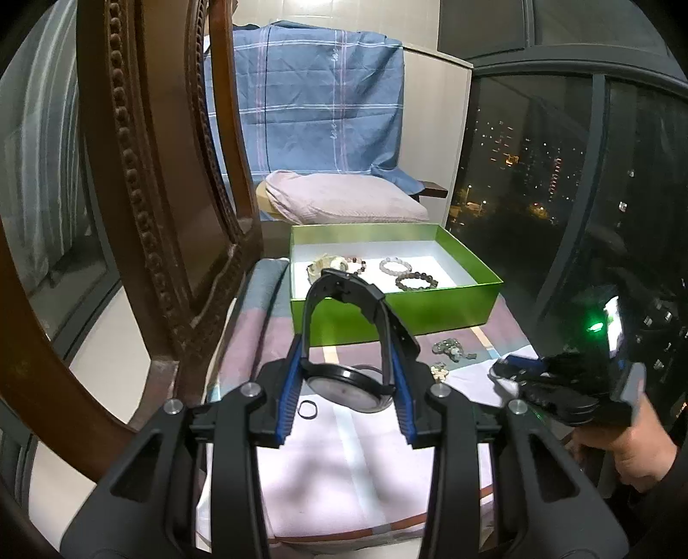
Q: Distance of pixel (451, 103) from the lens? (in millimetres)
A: 1006
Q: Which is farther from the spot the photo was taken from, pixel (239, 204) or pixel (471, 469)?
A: pixel (239, 204)
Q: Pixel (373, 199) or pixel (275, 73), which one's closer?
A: pixel (373, 199)
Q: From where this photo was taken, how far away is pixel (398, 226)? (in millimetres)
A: 466
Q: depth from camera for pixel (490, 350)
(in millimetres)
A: 304
